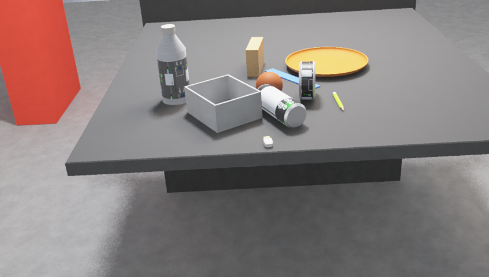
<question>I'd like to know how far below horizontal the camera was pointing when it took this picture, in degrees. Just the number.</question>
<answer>27</answer>
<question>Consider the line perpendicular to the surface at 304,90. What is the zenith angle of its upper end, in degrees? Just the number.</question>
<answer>81</answer>
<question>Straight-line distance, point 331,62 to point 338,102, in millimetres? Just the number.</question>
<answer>271</answer>
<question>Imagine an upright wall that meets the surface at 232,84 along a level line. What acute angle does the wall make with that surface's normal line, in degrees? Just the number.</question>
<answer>90</answer>
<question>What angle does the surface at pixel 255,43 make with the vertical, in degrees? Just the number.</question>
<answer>90</answer>
